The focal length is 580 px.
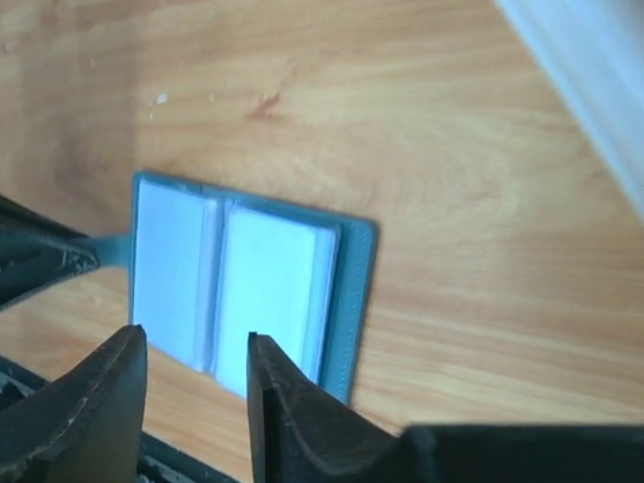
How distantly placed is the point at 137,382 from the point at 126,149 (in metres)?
0.237

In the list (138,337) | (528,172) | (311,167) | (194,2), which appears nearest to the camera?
(138,337)

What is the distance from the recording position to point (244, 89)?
28.4 centimetres

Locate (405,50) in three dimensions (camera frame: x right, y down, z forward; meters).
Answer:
(0.031, -0.074, 0.237)

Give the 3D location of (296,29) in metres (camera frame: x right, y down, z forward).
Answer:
(-0.012, -0.094, 0.263)

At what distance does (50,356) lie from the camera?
0.423 m

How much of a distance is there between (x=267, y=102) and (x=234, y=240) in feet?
0.220

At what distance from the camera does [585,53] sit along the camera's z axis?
16.8 cm

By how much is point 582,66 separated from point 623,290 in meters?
0.077

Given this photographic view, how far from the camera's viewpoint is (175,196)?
301mm

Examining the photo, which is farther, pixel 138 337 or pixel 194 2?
pixel 194 2

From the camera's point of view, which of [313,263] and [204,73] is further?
[204,73]

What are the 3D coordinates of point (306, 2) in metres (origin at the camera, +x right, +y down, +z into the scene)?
(-0.008, -0.104, 0.259)

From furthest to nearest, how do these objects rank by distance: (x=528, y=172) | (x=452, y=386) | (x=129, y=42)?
(x=129, y=42), (x=452, y=386), (x=528, y=172)

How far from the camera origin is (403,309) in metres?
0.250

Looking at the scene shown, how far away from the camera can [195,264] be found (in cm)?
29.7

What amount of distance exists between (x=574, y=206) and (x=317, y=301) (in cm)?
10.4

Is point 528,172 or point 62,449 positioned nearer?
point 62,449

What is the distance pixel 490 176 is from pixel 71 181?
0.277 m

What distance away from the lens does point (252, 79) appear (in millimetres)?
280

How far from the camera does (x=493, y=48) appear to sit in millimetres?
220

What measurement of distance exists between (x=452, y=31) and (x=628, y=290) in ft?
0.353

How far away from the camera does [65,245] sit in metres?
0.314
